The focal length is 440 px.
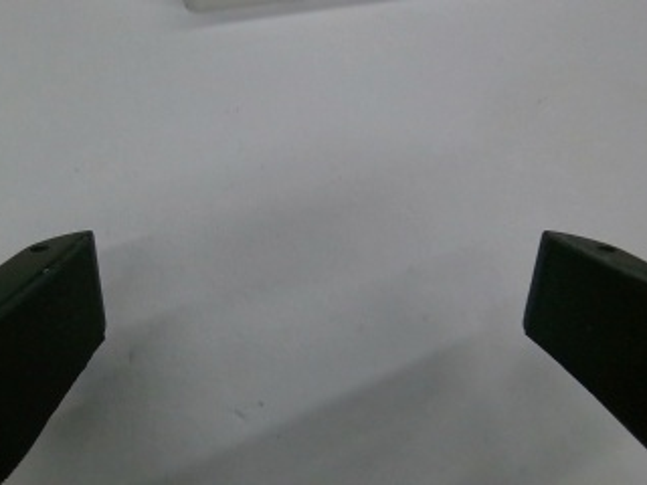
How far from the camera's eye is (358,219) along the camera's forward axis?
0.425 feet

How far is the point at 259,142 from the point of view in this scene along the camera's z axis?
0.452ft

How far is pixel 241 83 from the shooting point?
149 millimetres

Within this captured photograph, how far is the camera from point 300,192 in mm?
131

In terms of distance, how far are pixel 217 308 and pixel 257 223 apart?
2.7cm

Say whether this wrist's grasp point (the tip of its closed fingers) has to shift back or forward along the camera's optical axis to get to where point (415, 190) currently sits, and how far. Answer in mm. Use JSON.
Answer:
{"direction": "forward", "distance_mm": 24}

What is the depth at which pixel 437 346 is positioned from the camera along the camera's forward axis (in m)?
0.117

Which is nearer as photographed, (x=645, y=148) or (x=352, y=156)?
(x=352, y=156)

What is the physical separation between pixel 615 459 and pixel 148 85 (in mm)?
166

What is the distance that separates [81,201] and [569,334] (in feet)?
0.405

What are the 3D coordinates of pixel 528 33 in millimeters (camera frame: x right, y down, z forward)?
(83, -85, 185)

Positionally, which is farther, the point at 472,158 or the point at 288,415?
the point at 472,158

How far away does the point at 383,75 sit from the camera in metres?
0.161

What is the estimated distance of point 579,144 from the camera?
158mm

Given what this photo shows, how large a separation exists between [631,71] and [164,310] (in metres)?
0.196

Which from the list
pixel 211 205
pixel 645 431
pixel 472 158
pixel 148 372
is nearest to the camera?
pixel 645 431

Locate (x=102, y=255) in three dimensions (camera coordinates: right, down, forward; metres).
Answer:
(-0.059, 0.004, 0.113)

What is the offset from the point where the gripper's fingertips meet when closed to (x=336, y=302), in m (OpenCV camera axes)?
(0.004, 0.008, 0.002)

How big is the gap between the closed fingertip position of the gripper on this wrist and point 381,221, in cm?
2.8

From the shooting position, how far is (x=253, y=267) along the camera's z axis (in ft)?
0.384

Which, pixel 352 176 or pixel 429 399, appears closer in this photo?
pixel 429 399

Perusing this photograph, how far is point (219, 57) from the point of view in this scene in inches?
6.04

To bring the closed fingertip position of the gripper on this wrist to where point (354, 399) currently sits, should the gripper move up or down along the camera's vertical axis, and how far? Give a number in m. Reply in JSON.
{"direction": "down", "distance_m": 0.030}

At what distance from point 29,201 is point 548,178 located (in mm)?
160

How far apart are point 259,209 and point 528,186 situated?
86 mm

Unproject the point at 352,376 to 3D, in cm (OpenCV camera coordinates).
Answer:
(0.7, 3.3, 10.9)

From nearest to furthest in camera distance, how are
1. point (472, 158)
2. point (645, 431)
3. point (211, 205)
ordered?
point (645, 431) → point (211, 205) → point (472, 158)
